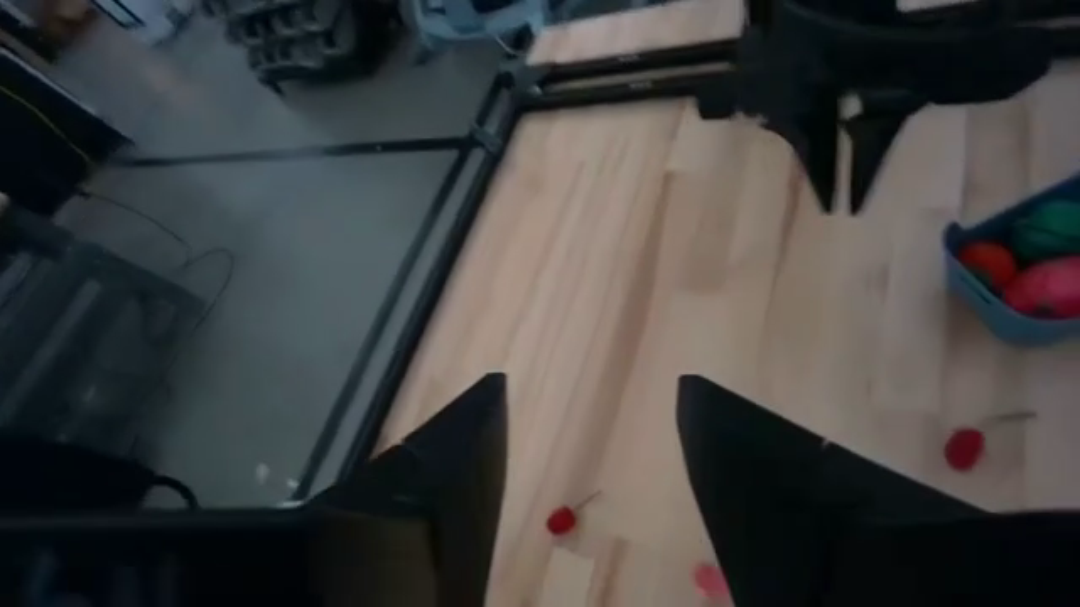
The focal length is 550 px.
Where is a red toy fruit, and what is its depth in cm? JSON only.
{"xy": [984, 258], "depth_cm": 42.1}
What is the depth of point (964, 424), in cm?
40.0
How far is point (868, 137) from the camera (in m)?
0.328
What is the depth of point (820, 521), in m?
0.061
